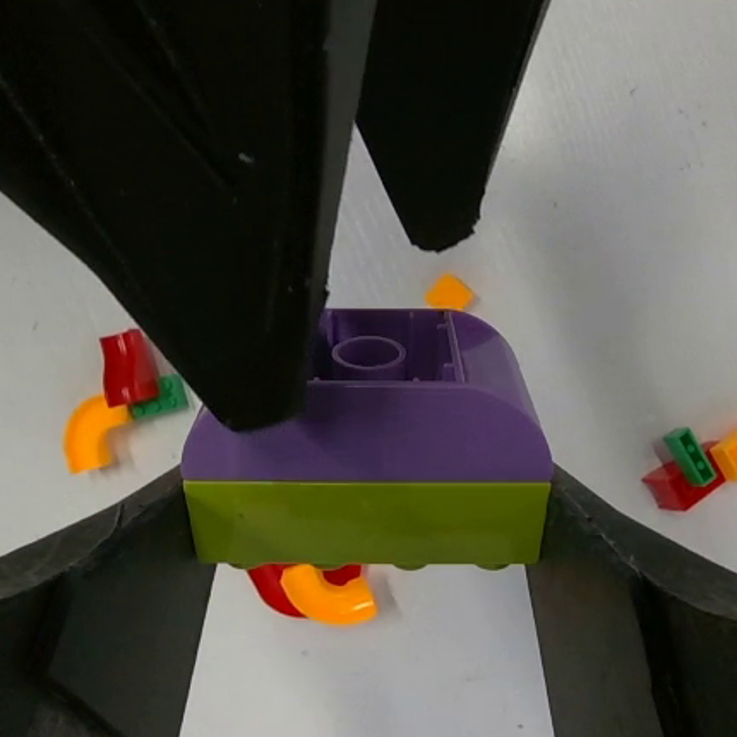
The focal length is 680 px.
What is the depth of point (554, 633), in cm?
11.3
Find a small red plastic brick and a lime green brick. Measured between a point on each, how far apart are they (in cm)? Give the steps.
Small red plastic brick: pixel (129, 360), depth ≈ 29.6 cm
Lime green brick: pixel (247, 523), depth ≈ 12.0 cm
Offset across the image ≈ 9.7 cm
Depth offset = 29.6 - 12.0 = 17.6 cm
Distance = √(offset across the image² + depth offset²) = √(9.7² + 17.6²) = 20.1 cm
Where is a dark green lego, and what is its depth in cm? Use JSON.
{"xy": [688, 455], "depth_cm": 27.4}
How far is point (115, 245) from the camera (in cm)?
7.7
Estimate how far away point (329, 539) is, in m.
0.122
